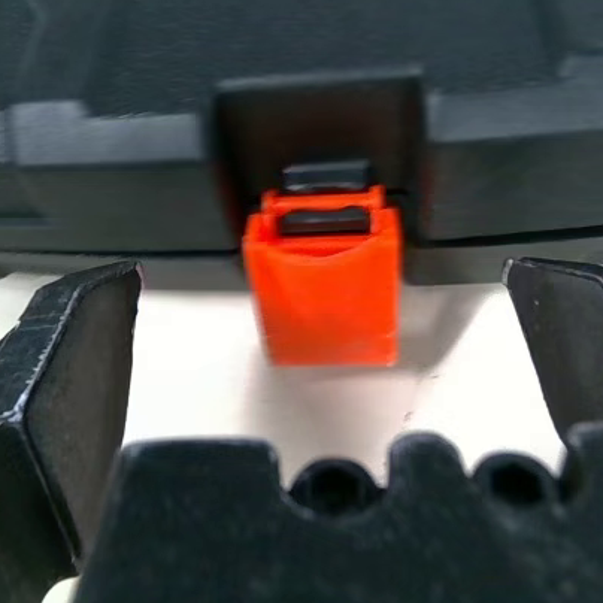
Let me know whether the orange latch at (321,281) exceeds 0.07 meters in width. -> No.
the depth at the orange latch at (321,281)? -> About 0.110 meters.
